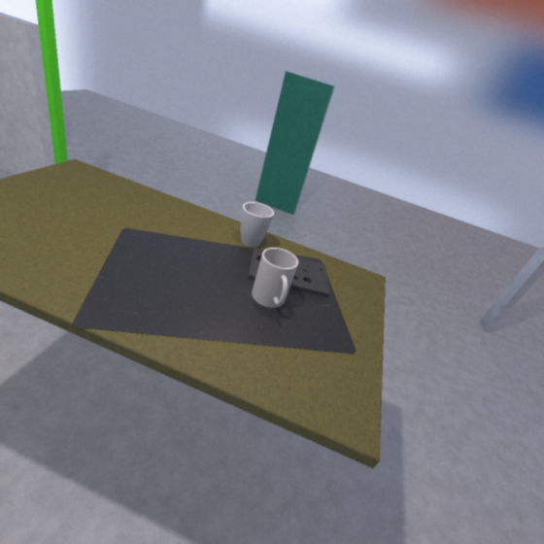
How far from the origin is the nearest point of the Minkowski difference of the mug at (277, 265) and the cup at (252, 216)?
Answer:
155mm
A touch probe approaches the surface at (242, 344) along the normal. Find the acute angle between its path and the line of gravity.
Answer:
2°
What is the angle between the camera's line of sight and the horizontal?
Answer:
34°
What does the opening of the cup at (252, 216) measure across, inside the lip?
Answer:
79mm
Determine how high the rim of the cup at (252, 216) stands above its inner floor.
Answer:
102mm
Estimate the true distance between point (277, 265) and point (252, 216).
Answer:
177mm
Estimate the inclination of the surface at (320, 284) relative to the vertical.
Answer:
90°
